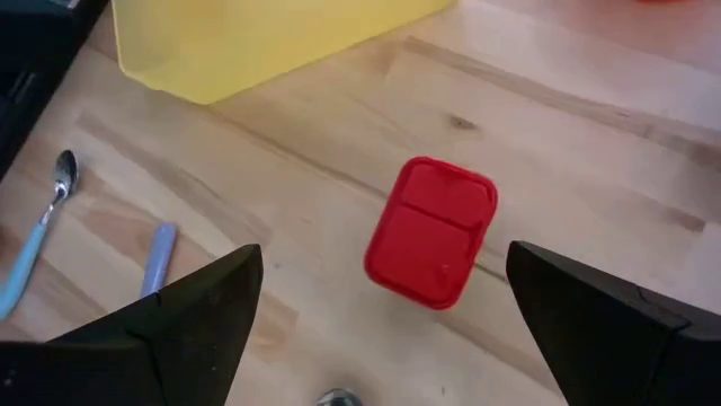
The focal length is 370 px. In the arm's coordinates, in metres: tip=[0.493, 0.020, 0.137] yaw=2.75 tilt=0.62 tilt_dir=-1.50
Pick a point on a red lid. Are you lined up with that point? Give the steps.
Red lid: at (439, 212)
Spot straight below the gripper: (424, 266)
Gap right in the image ≈ 0.007 m
Gap up in the image ≈ 0.025 m
Image right, in the arm's axes = (cos(yaw), sin(yaw)) = (cos(2.75), sin(2.75)) = (-0.924, 0.382)
Image up, in the arm's axes = (-sin(yaw), cos(yaw)) = (-0.382, -0.924)
Move = gap right * image right + gap up * image up = 0.007 * (-0.924, 0.382) + 0.025 * (-0.382, -0.924) = (-0.016, -0.020) m
Goal = tip + move = (0.493, 0.020) + (-0.016, -0.020) = (0.477, 0.000) m
Length of the move = sqrt((-0.016)^2 + (-0.020)^2) = 0.026 m
Lined up (within 0.02 m)? 0.026 >= 0.02, so no
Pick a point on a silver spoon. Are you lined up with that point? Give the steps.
Silver spoon: at (65, 164)
Spot straight below the gripper: (424, 266)
Gap right in the image ≈ -0.325 m
Gap up in the image ≈ 0.090 m
Image right, in the arm's axes = (cos(yaw), sin(yaw)) = (cos(2.75), sin(2.75)) = (-0.924, 0.382)
Image up, in the arm's axes = (-sin(yaw), cos(yaw)) = (-0.382, -0.924)
Move = gap right * image right + gap up * image up = -0.325 * (-0.924, 0.382) + 0.090 * (-0.382, -0.924) = (0.266, -0.207) m
Goal = tip + move = (0.493, 0.020) + (0.266, -0.207) = (0.759, -0.187) m
Length of the move = sqrt(0.266^2 + (-0.207)^2) = 0.337 m
Lined up (within 0.02 m)? 0.337 >= 0.02, so no
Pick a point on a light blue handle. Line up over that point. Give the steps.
Light blue handle: at (26, 255)
Spot straight below the gripper: (424, 266)
Gap right in the image ≈ -0.356 m
Gap up in the image ≈ 0.009 m
Image right, in the arm's axes = (cos(yaw), sin(yaw)) = (cos(2.75), sin(2.75)) = (-0.924, 0.382)
Image up, in the arm's axes = (-sin(yaw), cos(yaw)) = (-0.382, -0.924)
Move = gap right * image right + gap up * image up = -0.356 * (-0.924, 0.382) + 0.009 * (-0.382, -0.924) = (0.326, -0.144) m
Goal = tip + move = (0.493, 0.020) + (0.326, -0.144) = (0.819, -0.124) m
Length of the move = sqrt(0.326^2 + (-0.144)^2) = 0.356 m
Already lined up (within 0.02 m)? 0.356 >= 0.02, so no
